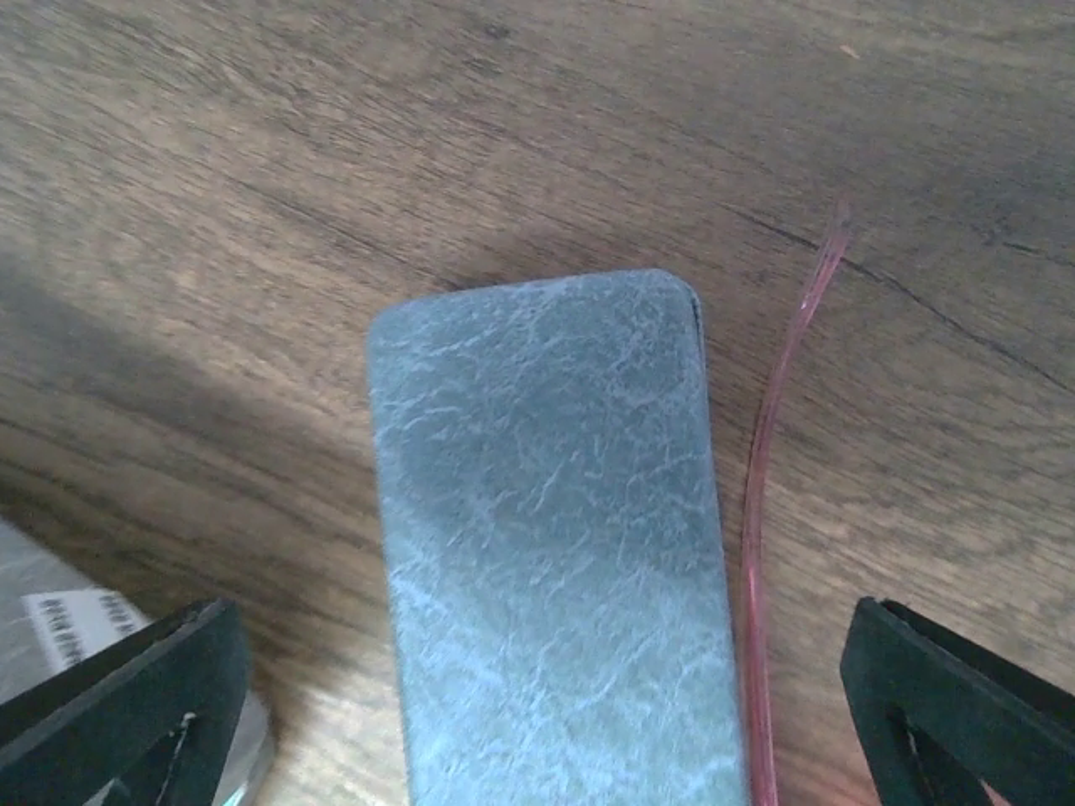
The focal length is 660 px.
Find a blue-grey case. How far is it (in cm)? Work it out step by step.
Pixel: (546, 482)
Endpoints: (388, 568), (719, 534)
Span in the image = sqrt((719 - 388)^2 + (568 - 534)^2) = 333 px
Physical span: about 6.4 cm
Depth = focal length * physical span / span in the image = 660 * 6.4 / 333 = 12.7 cm
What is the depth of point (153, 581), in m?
0.17
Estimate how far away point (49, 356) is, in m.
0.18
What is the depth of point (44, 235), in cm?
17.9
